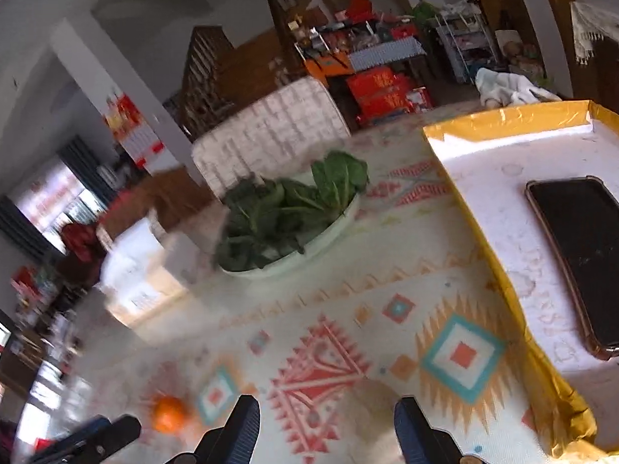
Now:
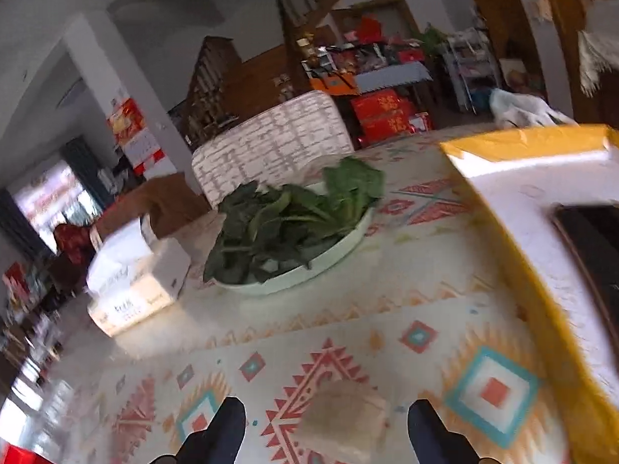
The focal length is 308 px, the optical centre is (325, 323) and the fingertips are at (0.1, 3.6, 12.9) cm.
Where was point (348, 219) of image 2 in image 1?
[337, 206]
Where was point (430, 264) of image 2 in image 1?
[412, 243]
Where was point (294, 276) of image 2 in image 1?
[290, 261]
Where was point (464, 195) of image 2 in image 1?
[443, 177]
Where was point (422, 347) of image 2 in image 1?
[402, 318]
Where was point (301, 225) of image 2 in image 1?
[295, 214]
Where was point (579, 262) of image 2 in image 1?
[549, 236]
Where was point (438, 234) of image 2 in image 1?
[419, 215]
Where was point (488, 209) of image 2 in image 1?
[458, 192]
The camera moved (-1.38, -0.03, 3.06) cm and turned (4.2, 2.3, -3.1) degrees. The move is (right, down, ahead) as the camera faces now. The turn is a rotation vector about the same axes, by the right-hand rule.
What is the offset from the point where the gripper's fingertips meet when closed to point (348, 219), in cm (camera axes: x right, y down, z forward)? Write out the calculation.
In image 1: (337, 206)
Lens distortion: small
Corrected for the turn = (337, 206) rotated by (-4.2, -2.3, 3.1) degrees = (330, 232)
Disparity in x = 330 - 348 = -18 px
Pixels from centre = 330 - 325 = 5 px
Depth = (focal length * move right - pixels from centre * move ahead) / disparity = (308 * (-1.38) - 5 * 3.06) / (-18) = (-425.04 - 15.3) / (-18) = -440.34 / (-18) = 24.5 cm
Right of the camera ~ 1.9 cm
Down from the camera ~ -8.6 cm
From the fingertips = (right, down, depth) - fingertips = (1.9, -8.6, 24.5) - (0.1, 3.6, 12.9) = (1.8, -12.2, 11.6) cm
Would closing now pinch that exact spot? no
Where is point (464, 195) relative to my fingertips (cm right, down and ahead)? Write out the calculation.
In image 1: (443, 177)
Lens distortion: noticeable, but triangulation still works here
Corrected for the turn = (443, 177) rotated by (-4.2, -2.3, 3.1) degrees = (432, 212)
Disparity in x = 432 - 464 = -32 px
Pixels from centre = 432 - 325 = 107 px
Depth = (focal length * move right - pixels from centre * move ahead) / disparity = (308 * (-1.38) - 107 * 3.06) / (-32) = (-425.04 - 327.42) / (-32) = -752.46 / (-32) = 23.5 cm
Right of the camera ~ 12.3 cm
Down from the camera ~ -11.3 cm
From the fingertips = (right, down, depth) - fingertips = (12.3, -11.3, 23.5) - (0.1, 3.6, 12.9) = (12.2, -14.9, 10.6) cm
Would closing now pinch that exact spot? no
